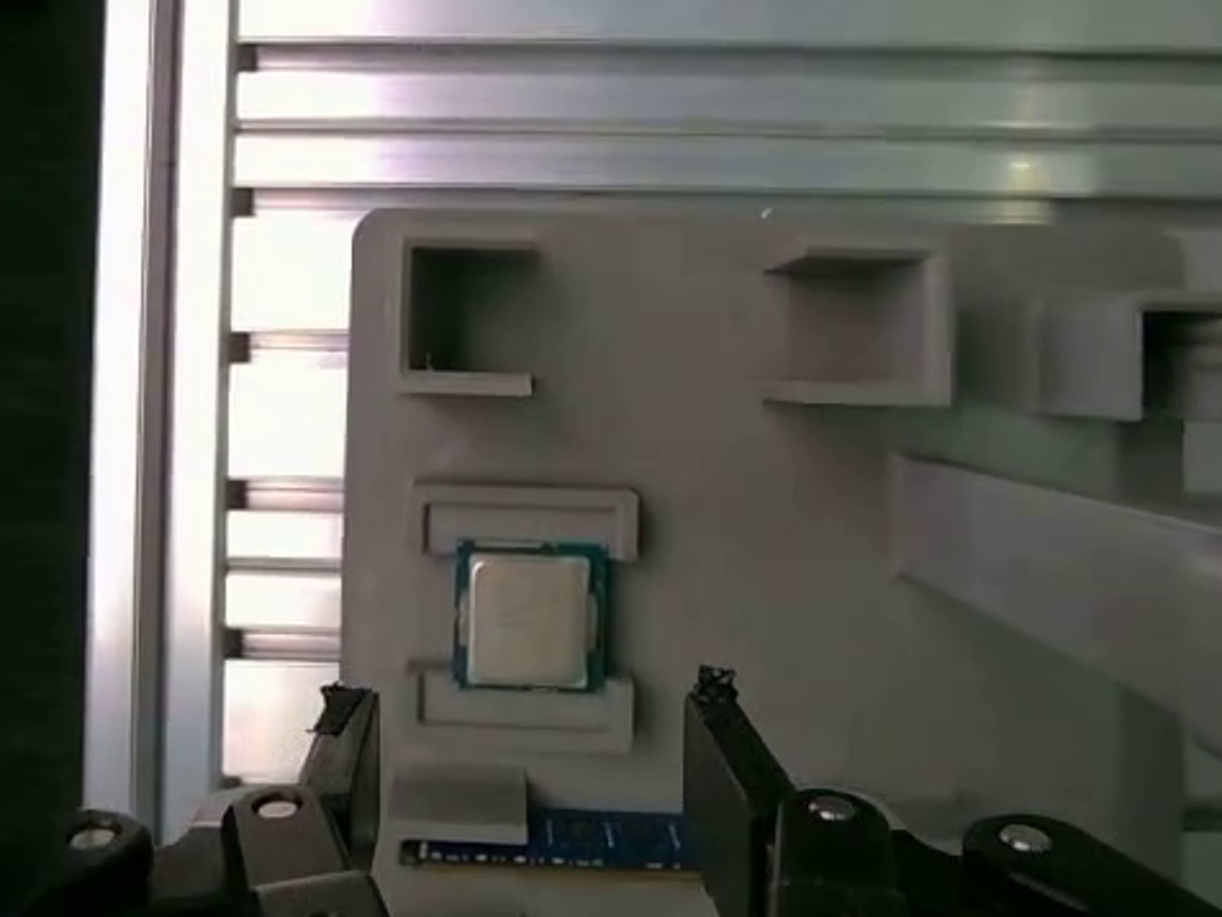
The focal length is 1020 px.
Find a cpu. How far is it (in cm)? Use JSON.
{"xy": [532, 620], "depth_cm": 25.1}
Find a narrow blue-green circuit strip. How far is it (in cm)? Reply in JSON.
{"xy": [527, 841], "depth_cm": 24.5}
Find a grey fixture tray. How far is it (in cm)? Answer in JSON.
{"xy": [809, 540], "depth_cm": 26.4}
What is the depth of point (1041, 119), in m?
0.273
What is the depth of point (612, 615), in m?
0.265
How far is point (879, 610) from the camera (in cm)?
26.3
